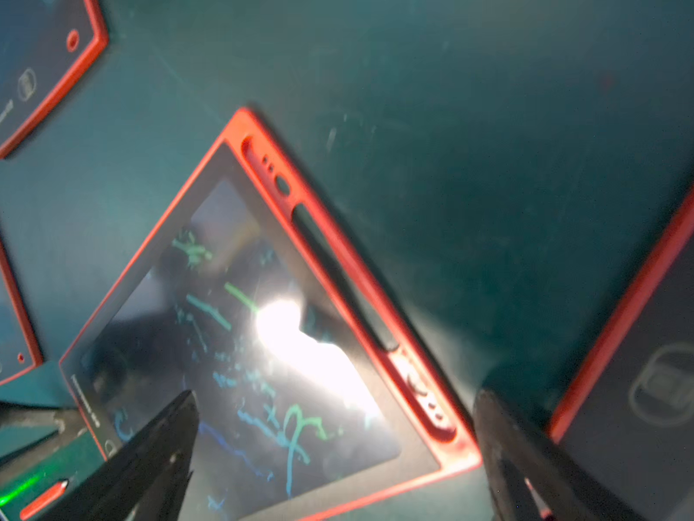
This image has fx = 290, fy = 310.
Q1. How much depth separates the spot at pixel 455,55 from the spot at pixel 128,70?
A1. 4.5 cm

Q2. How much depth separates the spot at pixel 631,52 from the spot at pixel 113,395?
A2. 10.6 cm

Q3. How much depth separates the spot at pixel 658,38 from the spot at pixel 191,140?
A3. 5.2 cm

